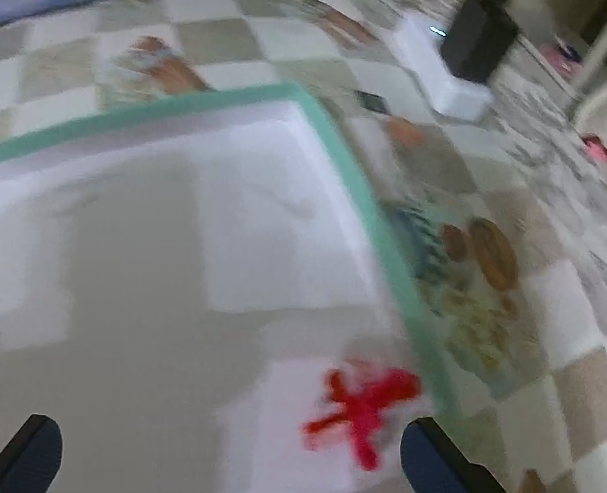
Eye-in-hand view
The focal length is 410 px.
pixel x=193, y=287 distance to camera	18.9 cm
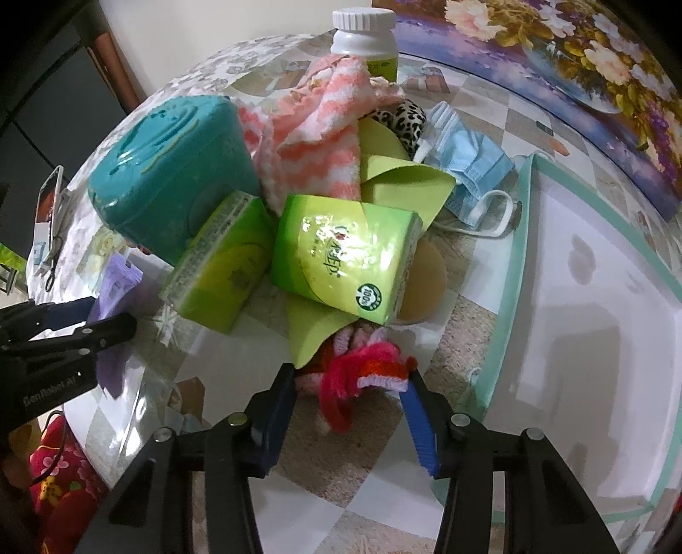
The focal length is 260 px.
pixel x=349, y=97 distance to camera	10.5 cm
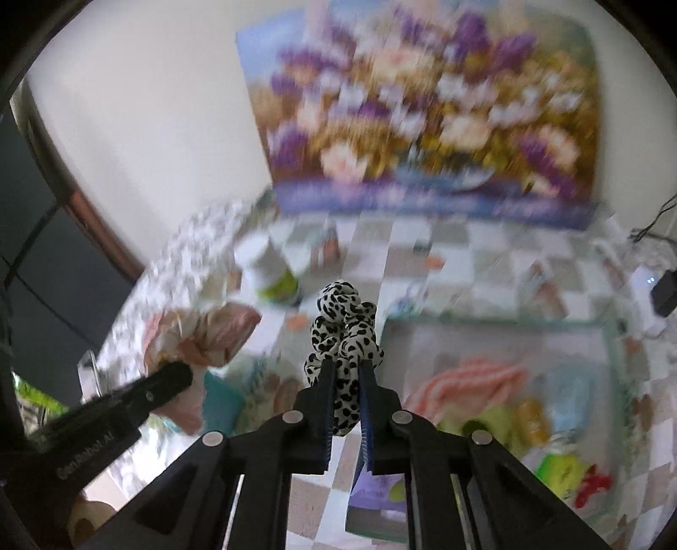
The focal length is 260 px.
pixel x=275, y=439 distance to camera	6.8 cm
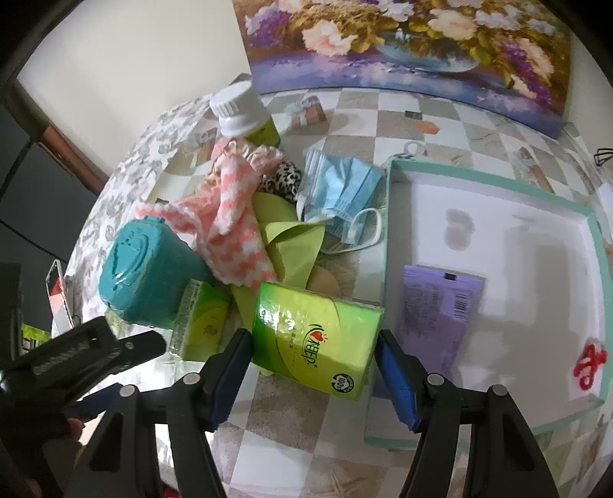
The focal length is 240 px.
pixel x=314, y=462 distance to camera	14.0 cm
